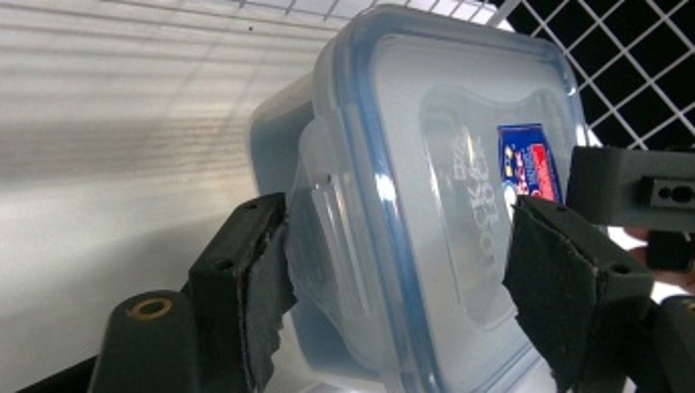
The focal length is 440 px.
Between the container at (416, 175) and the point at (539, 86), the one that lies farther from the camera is the point at (539, 86).
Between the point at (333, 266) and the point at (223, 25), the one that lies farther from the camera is the point at (223, 25).
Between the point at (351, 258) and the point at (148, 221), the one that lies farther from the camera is the point at (148, 221).
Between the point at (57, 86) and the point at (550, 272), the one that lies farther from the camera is the point at (57, 86).
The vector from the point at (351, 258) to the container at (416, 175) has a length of 0.02 metres.
